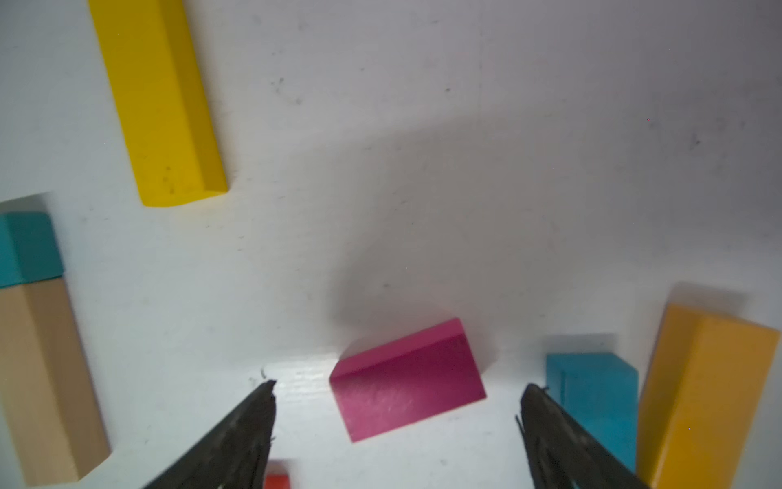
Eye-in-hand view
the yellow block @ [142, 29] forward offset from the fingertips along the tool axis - 7 cm
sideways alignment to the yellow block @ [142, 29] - Left: 10 cm
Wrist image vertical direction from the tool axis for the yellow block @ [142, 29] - Up
